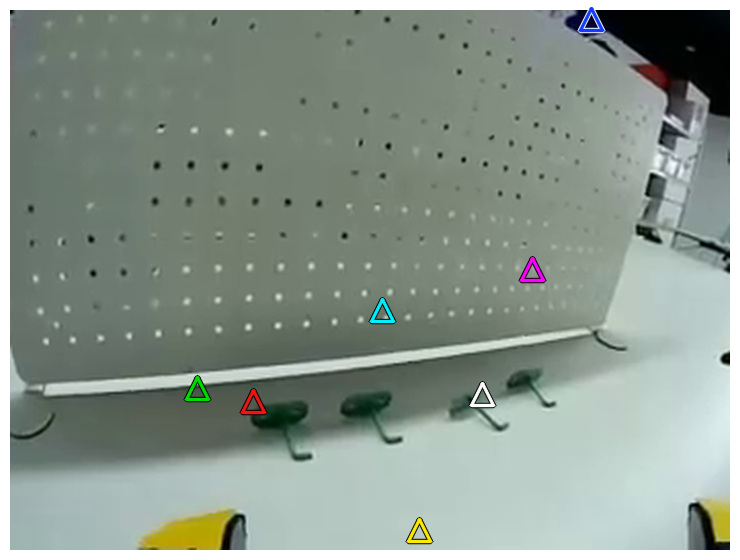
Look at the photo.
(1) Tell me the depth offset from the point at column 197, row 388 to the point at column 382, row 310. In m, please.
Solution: 0.06 m
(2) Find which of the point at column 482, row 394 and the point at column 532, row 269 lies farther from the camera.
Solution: The point at column 532, row 269
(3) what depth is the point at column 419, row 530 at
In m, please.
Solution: 0.23 m
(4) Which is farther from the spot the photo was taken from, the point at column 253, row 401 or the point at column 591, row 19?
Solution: The point at column 591, row 19
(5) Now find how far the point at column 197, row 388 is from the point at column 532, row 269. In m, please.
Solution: 0.37 m
